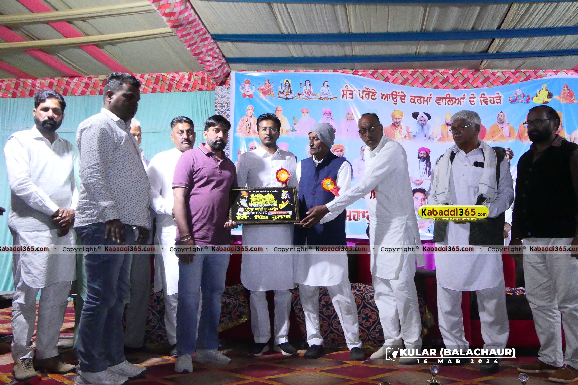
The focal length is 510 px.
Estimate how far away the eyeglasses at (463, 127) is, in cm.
342.5
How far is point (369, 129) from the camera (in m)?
3.614
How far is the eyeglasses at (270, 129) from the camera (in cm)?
383.6
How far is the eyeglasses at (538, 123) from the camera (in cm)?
323.7
